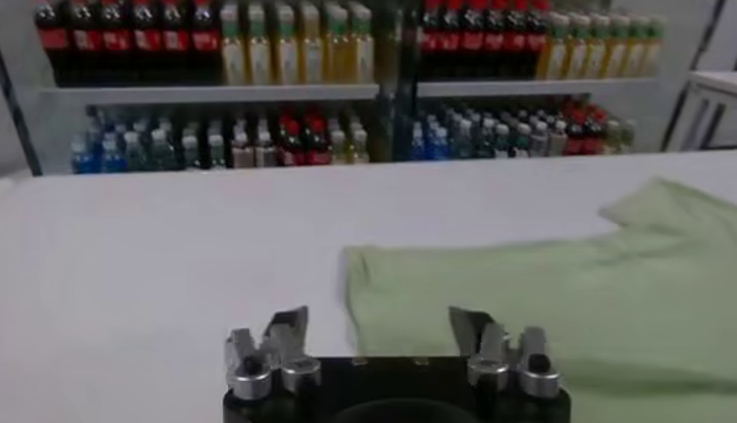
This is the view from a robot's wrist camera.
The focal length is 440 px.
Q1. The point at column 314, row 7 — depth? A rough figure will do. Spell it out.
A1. one hundred twenty-one centimetres

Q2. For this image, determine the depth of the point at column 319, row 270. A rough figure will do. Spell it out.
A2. forty-one centimetres

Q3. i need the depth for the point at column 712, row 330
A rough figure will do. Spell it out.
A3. thirty-eight centimetres

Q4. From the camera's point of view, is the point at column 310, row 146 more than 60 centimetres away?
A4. yes

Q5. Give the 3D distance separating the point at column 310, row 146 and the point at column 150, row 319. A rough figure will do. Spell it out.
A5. one hundred two centimetres

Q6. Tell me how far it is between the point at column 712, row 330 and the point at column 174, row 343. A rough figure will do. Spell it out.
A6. forty-five centimetres

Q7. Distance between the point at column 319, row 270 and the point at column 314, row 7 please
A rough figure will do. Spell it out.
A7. one hundred two centimetres

